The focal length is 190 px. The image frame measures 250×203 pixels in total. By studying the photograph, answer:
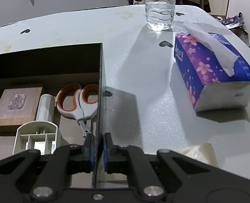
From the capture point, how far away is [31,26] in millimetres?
441

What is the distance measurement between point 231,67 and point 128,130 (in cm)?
13.6

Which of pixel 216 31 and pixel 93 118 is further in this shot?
pixel 216 31

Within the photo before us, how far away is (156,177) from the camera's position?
6.6 cm

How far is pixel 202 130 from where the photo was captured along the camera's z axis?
0.21 m

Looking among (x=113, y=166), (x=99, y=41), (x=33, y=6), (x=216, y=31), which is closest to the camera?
(x=113, y=166)

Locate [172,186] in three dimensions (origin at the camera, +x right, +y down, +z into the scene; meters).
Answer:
(0.020, 0.034, 0.069)

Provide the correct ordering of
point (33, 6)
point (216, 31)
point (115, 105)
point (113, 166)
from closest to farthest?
point (113, 166) → point (115, 105) → point (216, 31) → point (33, 6)

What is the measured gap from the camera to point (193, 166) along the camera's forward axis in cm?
7.6

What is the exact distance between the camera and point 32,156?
74 mm

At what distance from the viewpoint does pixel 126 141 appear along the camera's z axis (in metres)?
0.20

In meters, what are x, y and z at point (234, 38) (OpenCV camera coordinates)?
(0.264, -0.141, 0.376)

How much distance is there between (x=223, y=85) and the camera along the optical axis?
0.20 metres

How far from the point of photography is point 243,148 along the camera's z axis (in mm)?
190

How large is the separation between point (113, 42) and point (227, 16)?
1.71 meters

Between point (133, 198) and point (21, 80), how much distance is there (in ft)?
0.82

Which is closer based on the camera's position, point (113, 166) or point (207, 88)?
point (113, 166)

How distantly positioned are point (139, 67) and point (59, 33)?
221mm

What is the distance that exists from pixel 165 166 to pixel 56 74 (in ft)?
0.69

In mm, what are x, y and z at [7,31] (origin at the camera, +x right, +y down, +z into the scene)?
(-328, -196, 431)

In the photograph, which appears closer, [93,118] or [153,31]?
[93,118]

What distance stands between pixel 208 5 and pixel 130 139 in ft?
3.78

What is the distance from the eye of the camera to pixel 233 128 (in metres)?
0.21
